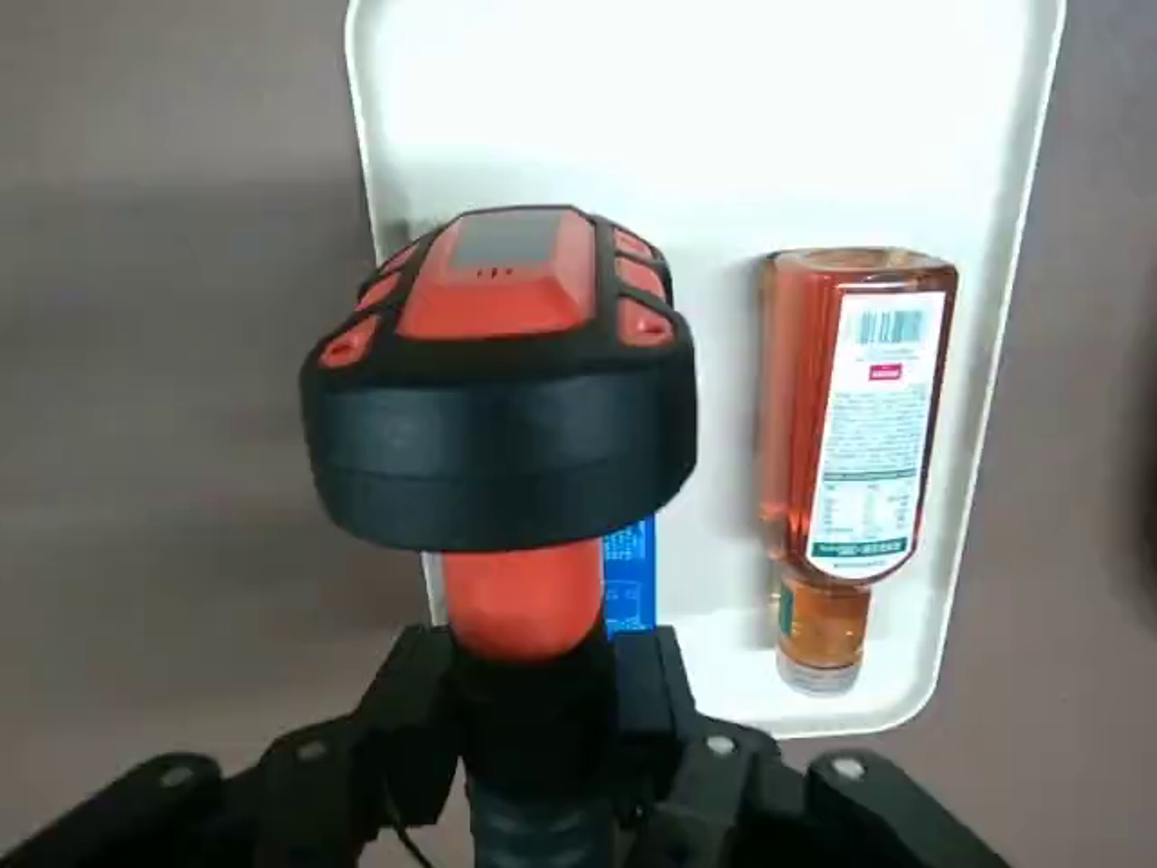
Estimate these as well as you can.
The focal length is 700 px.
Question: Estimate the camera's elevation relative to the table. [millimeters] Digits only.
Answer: 301

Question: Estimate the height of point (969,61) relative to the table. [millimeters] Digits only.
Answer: 0

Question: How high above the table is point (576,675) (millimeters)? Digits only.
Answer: 207

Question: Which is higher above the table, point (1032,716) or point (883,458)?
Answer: point (883,458)

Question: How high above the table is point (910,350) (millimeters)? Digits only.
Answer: 60

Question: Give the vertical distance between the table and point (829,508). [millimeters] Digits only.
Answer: 60

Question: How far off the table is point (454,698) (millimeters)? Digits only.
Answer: 205

